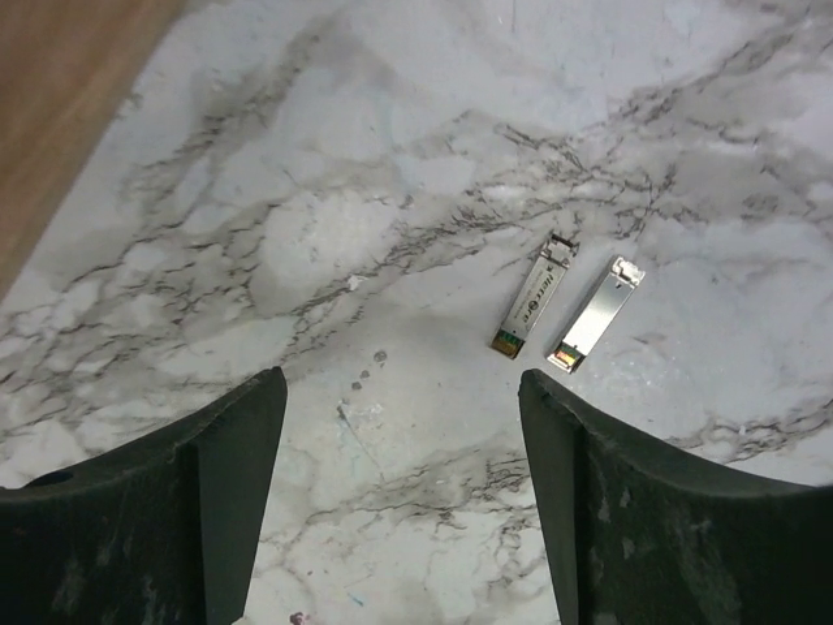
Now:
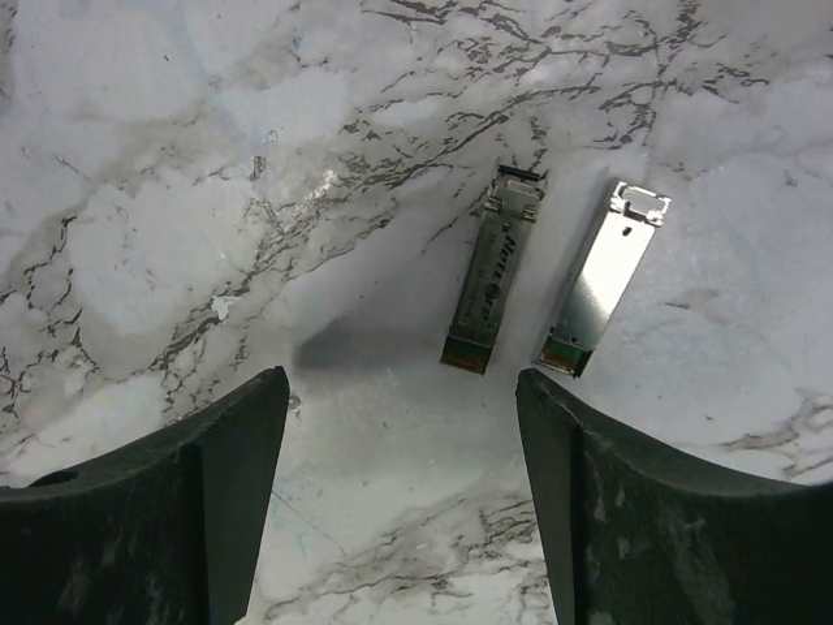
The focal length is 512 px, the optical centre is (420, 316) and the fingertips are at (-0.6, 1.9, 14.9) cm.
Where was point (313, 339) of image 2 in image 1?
[409, 315]
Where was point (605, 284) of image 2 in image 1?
[599, 317]
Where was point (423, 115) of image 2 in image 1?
[514, 195]
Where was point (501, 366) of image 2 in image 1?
[526, 357]
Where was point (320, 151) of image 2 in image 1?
[447, 201]
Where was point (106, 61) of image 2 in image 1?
[334, 122]
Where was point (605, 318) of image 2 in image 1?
[596, 338]
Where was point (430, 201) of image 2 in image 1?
[505, 245]
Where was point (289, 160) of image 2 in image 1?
[427, 202]
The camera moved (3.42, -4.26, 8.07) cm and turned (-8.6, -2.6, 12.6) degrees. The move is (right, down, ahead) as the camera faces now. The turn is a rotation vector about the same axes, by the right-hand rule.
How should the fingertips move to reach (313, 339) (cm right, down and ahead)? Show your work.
Same point in image 1: (409, 315)
Lens distortion: small
Without the rotation = (409, 315) rotated by (8.6, 2.6, -12.6) degrees = (424, 238)
Shift in x = 424 - 313 = 111 px
Pixels from centre = 424 - 420 = 4 px
Depth = (focal length * move right - pixels from centre * move ahead) / shift = (512 * 3.42 - 4 * 8.07) / 111 = (1751.04 - 32.28) / 111 = 1718.76 / 111 = 15.5 cm
Right of the camera = (x - centre x) * depth / focal length = (313 - 420) * 15.5 / 512 = -3.2 cm
Down from the camera = (y - centre y) * depth / focal length = (339 - 316) * 15.5 / 512 = 0.7 cm
From the fingertips = (right, down, depth) - fingertips = (-3.2, 0.7, 15.5) - (-0.6, 1.9, 14.9) = (-2.6, -1.2, 0.6) cm
If I closed now, would that point be between the fingertips? maybe
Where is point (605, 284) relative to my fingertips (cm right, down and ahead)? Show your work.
Same point in image 1: (599, 317)
Lens distortion: small
Without the rotation = (599, 317) rotated by (8.6, 2.6, -12.6) degrees = (616, 196)
Shift in y = 196 - 284 = -88 px
Pixels from centre = 196 - 316 = -120 px
Depth = (focal length * move down - pixels from centre * move ahead) / shift = (512 * (-4.26) - (-120) * 8.07) / (-88) = (-2181.12 - (-968.4)) / (-88) = -1212.72 / (-88) = 13.8 cm
Right of the camera = (x - centre x) * depth / focal length = (605 - 420) * 13.8 / 512 = 5.0 cm
Down from the camera = (y - centre y) * depth / focal length = (284 - 316) * 13.8 / 512 = -0.9 cm
From the fingertips = (right, down, depth) - fingertips = (5.0, -0.9, 13.8) - (-0.6, 1.9, 14.9) = (5.6, -2.8, -1.1) cm
If I closed now, would that point be between the fingertips? no
